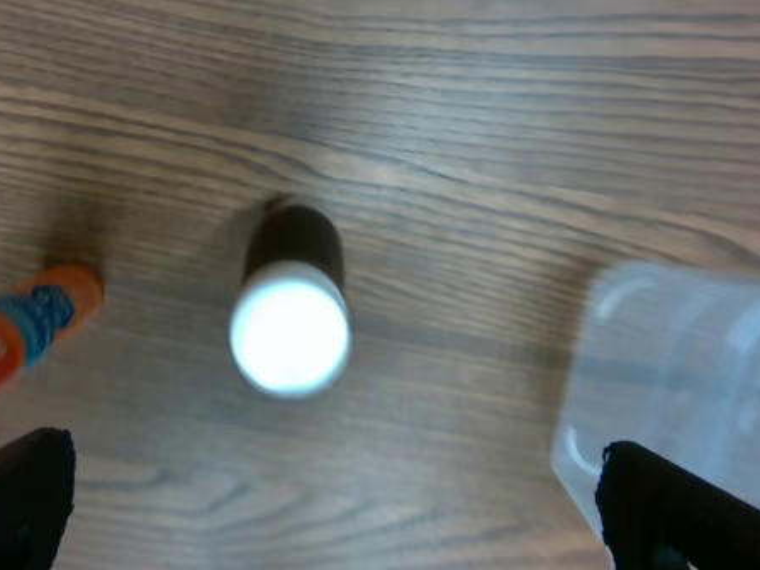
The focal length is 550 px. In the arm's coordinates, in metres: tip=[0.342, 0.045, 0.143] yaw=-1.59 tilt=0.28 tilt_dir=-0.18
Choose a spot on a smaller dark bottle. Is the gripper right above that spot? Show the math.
Smaller dark bottle: at (289, 318)
Going straight down, the gripper lands at: (323, 372)
Gap right in the picture ≈ -0.008 m
Gap up in the picture ≈ 0.014 m
Picture right, in the arm's axes = (cos(yaw), sin(yaw)) = (cos(-1.59), sin(-1.59)) = (-0.019, -1.000)
Picture up, in the arm's axes = (-sin(yaw), cos(yaw)) = (1.000, -0.019)
Move = gap right × picture right + gap up × picture up = -0.008 × (-0.019, -1.000) + 0.014 × (1.000, -0.019) = (0.014, 0.008) m
Goal = tip + move = (0.342, 0.045) + (0.014, 0.008) = (0.356, 0.053) m
Length of the move = √(0.014² + 0.008²) = 0.016 m
Lined up (within 0.02 m)? 0.016 < 0.02, so yes
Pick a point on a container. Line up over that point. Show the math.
Container: at (723, 372)
Going straight down, the gripper lands at: (323, 372)
Gap right in the picture ≈ 0.196 m
Gap up in the picture ≈ -0.046 m
Picture right, in the arm's axes = (cos(yaw), sin(yaw)) = (cos(-1.59), sin(-1.59)) = (-0.019, -1.000)
Picture up, in the arm's axes = (-sin(yaw), cos(yaw)) = (1.000, -0.019)
Move = gap right × picture right + gap up × picture up = 0.196 × (-0.019, -1.000) + (-0.046) × (1.000, -0.019) = (-0.050, -0.195) m
Goal = tip + move = (0.342, 0.045) + (-0.050, -0.195) = (0.292, -0.150) m
Length of the move = √((-0.050)² + (-0.195)²) = 0.201 m
Lined up to begin with (within 0.02 m)? 0.201 ≥ 0.02, so no
